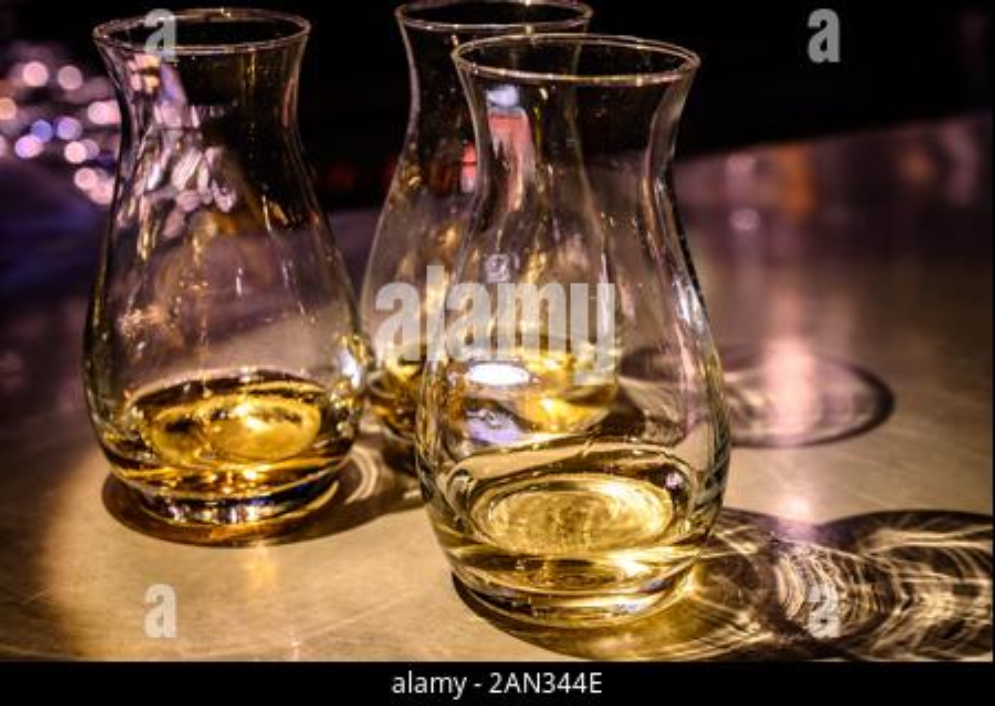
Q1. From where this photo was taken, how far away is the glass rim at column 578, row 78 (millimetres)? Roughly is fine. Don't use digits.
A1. four hundred sixty-eight millimetres

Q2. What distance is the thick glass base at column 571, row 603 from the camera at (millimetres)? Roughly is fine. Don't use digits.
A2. four hundred eighty-one millimetres

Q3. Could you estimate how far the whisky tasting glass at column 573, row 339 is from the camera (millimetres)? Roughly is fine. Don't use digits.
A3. five hundred twenty-seven millimetres

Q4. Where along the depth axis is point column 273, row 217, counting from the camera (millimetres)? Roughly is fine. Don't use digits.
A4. five hundred twenty-nine millimetres

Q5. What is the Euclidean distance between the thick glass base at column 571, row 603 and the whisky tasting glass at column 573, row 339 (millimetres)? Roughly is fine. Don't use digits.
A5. seventy millimetres

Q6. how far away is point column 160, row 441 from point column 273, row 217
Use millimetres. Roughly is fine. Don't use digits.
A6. fifty-four millimetres

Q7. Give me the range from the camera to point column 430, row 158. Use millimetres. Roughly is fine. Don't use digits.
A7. five hundred fifty-four millimetres

